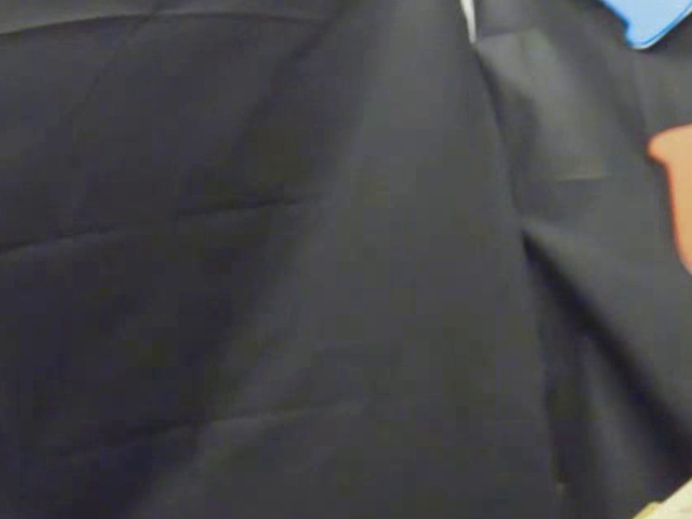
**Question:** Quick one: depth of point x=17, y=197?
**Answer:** 68.8 cm

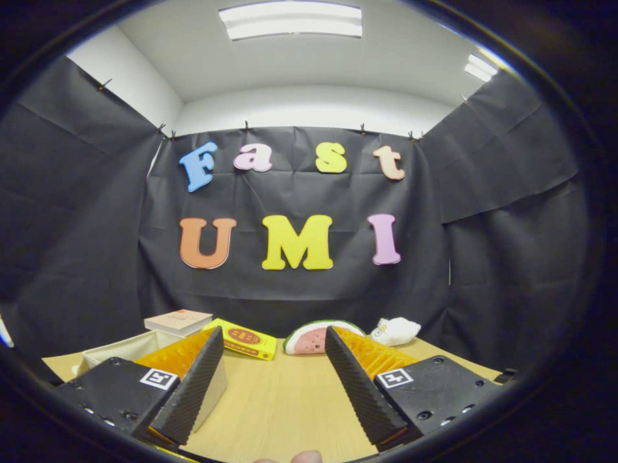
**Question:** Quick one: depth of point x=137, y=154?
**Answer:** 90.4 cm

